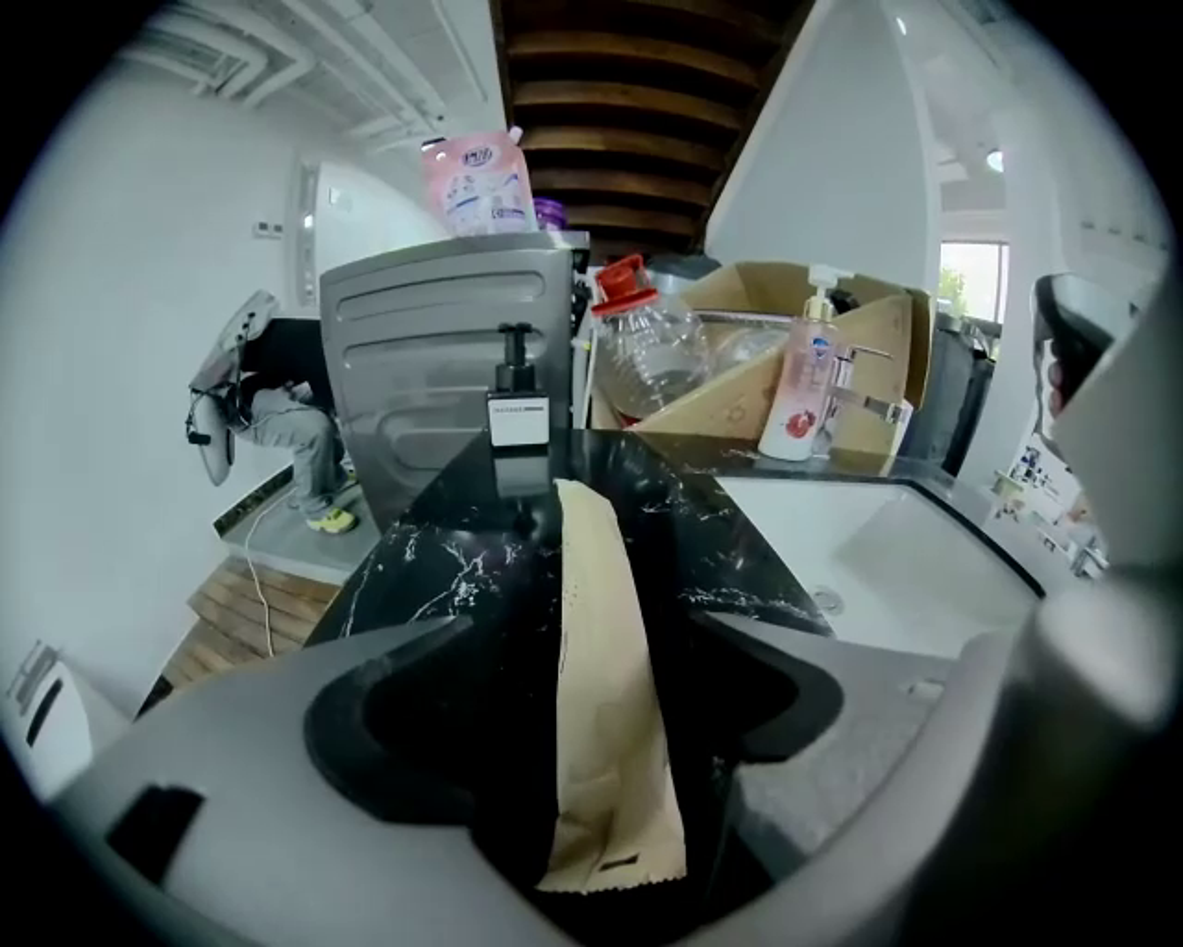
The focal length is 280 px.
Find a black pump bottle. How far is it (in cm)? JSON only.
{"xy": [518, 411], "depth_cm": 29.4}
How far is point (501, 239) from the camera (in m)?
0.360
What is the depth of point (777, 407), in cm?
34.1
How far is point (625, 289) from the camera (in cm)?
44.3
